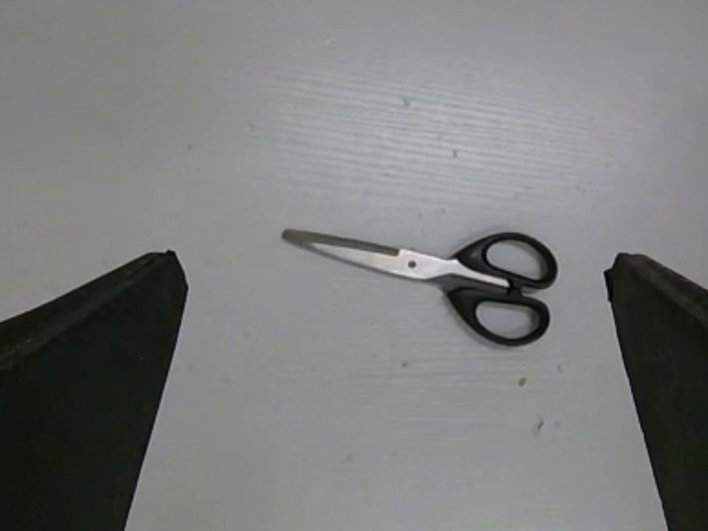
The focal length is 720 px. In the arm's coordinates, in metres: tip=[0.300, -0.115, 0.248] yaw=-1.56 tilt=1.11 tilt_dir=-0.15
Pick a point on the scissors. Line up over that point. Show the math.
Scissors: at (474, 284)
Spot straight below the gripper: (274, 308)
Error right in the picture ≈ 0.110 m
Error up in the picture ≈ 0.013 m
Picture right, in the arm's axes = (cos(yaw), sin(yaw)) = (cos(-1.56), sin(-1.56)) = (0.011, -1.000)
Picture up, in the arm's axes = (-sin(yaw), cos(yaw)) = (1.000, 0.011)
Move = error right * picture right + error up * picture up = 0.110 * (0.011, -1.000) + 0.013 * (1.000, 0.011) = (0.014, -0.110) m
New position = tip + move = (0.300, -0.115) + (0.014, -0.110) = (0.314, -0.225) m
Length of the move = sqrt(0.014^2 + (-0.110)^2) = 0.111 m
Lined up to begin with (within 0.02 m)? 0.111 >= 0.02, so no
